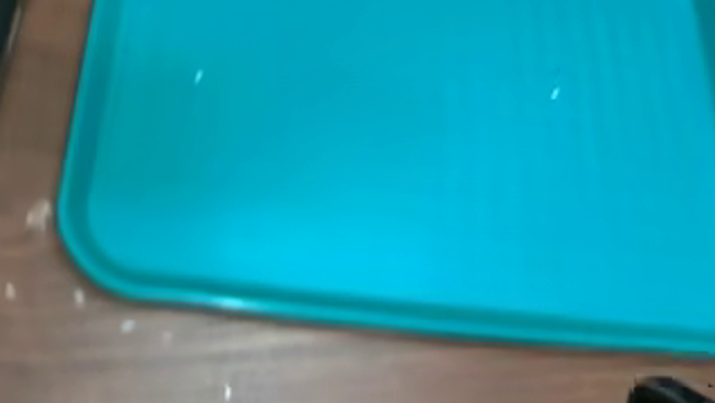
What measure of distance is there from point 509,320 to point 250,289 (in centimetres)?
14.1

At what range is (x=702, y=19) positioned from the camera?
522 millimetres

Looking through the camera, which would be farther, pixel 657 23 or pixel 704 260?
pixel 657 23

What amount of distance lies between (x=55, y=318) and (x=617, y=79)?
0.37 metres

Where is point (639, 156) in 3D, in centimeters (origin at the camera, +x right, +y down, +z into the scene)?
(17.3, -2.9, 47.2)

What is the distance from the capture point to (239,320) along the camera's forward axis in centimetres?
37.1

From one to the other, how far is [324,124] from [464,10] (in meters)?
0.13

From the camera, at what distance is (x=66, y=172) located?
1.157 ft

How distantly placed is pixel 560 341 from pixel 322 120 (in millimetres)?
173

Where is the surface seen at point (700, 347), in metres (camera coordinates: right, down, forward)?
(0.185, 0.078, 0.425)

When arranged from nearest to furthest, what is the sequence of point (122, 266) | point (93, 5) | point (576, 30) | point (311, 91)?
point (122, 266) < point (93, 5) < point (311, 91) < point (576, 30)

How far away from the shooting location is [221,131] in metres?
0.40

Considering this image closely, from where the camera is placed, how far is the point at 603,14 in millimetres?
502

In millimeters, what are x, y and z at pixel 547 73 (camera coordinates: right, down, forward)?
(119, -82, 472)

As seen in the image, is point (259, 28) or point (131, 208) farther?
point (259, 28)

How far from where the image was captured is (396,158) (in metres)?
0.42

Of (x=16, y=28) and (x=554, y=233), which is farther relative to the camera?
(x=554, y=233)

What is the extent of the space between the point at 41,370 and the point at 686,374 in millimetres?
346

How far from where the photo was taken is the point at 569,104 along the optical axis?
469 mm

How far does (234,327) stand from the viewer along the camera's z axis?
14.53 inches

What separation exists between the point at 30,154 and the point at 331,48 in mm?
182

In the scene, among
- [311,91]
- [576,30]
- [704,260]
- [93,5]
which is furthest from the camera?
[576,30]

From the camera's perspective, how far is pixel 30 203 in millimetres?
357
